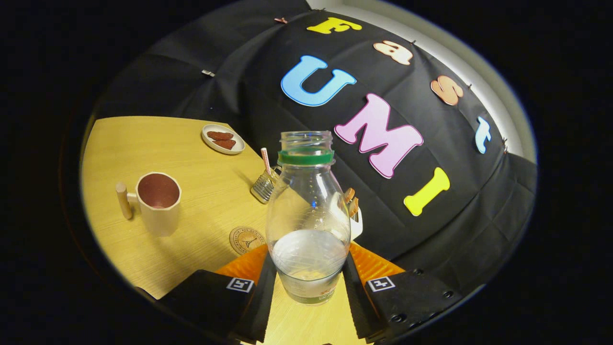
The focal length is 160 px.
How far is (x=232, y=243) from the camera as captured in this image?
0.273m

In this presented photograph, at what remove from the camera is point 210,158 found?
1.524ft

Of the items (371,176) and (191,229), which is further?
(371,176)

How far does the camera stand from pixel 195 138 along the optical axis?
48.3cm

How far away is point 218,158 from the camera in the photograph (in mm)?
495

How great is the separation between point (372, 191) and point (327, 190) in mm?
649

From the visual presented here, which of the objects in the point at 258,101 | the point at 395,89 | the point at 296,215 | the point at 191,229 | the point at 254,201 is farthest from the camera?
the point at 258,101

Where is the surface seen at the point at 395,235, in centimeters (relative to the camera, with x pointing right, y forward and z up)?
(46.4, 70.9, -35.2)

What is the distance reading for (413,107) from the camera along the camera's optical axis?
0.547 meters

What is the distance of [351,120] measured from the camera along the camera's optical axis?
24.36 inches

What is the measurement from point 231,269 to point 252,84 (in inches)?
35.89

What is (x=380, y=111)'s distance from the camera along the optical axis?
585mm

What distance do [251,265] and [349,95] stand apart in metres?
0.740

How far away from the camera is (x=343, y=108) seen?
2.010 ft

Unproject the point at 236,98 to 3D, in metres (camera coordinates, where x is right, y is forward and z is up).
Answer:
(-0.413, 0.704, 0.520)

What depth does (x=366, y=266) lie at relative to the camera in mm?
90

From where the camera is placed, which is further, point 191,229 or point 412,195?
point 412,195

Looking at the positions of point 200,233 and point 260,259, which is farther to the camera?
point 200,233

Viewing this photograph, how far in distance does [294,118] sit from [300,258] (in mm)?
690

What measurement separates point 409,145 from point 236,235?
74.9 centimetres

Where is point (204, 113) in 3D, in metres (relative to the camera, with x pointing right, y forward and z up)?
(-0.665, 0.741, 0.474)

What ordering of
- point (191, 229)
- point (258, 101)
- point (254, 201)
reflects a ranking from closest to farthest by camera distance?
point (191, 229)
point (254, 201)
point (258, 101)

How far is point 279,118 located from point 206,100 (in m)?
0.563
